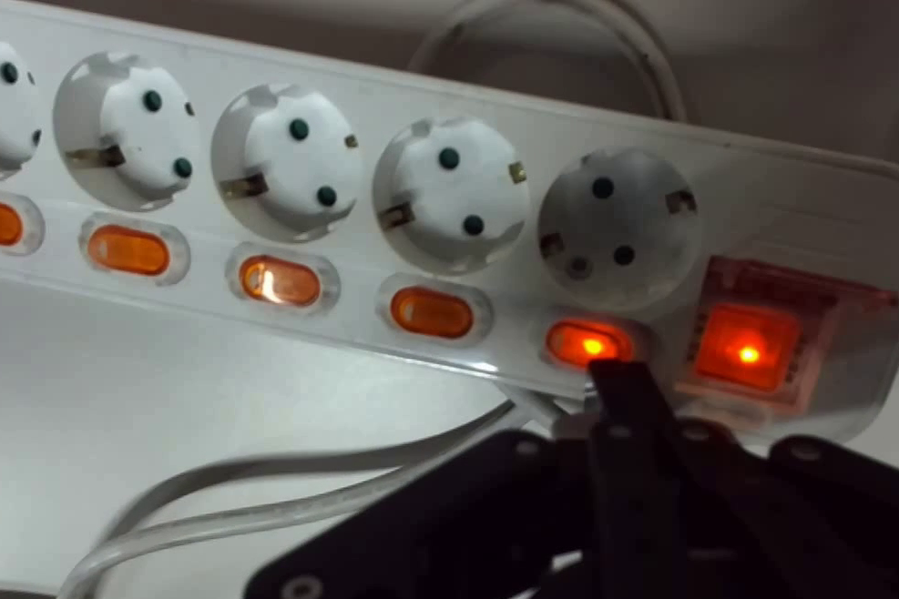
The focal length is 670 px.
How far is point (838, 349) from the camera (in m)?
0.168
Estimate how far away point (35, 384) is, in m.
0.240
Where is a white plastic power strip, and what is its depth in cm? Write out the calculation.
Position in the image: (738, 197)
Endpoints: (384, 353), (436, 80)
Size in pixels = √((436 - 384)² + (353 - 80)²) = 278 px
True size ≈ 7.2 cm
Distance from the camera = focal length · true size / size in pixels = 670 · 7.2 / 278 = 17.4 cm
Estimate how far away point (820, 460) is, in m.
0.118
